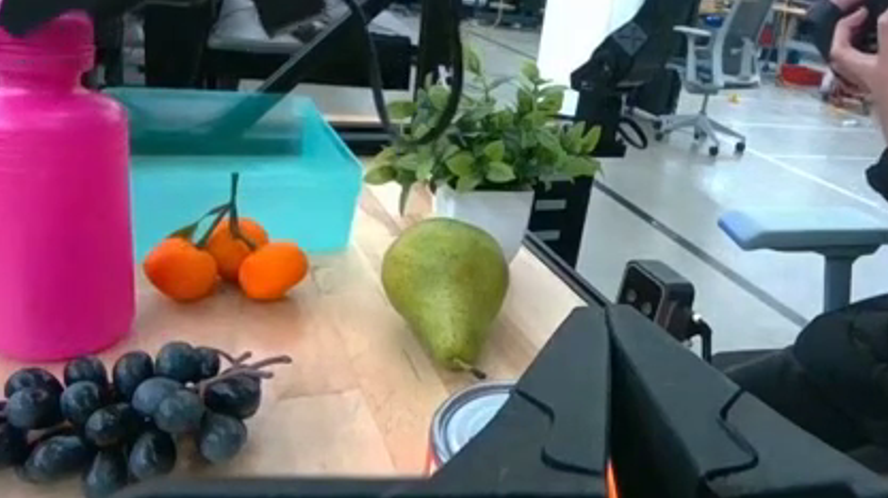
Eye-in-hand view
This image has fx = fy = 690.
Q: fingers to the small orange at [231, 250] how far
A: about 39.9 cm
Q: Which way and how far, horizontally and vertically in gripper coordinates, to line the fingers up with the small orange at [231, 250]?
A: left 21.4 cm, then down 12.1 cm
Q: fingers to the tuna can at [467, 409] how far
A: about 22.6 cm
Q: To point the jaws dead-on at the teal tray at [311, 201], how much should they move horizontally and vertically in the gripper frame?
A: left 18.0 cm, then down 11.0 cm
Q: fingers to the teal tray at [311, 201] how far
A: about 43.4 cm
